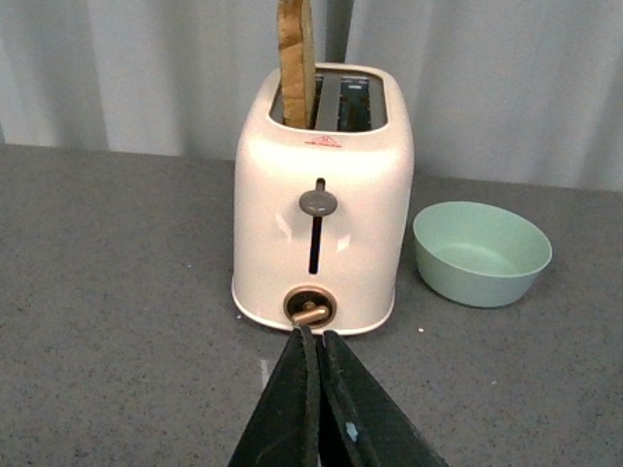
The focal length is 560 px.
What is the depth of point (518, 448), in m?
0.36
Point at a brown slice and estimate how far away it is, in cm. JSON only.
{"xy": [294, 9], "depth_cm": 39.2}
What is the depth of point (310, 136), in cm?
37.2
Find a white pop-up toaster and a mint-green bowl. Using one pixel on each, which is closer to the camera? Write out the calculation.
White pop-up toaster: pixel (321, 192), depth ~ 34.3 cm
Mint-green bowl: pixel (481, 255), depth ~ 54.4 cm
Depths: 34.3 < 54.4
Closer to the camera: white pop-up toaster
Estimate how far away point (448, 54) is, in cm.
62.7
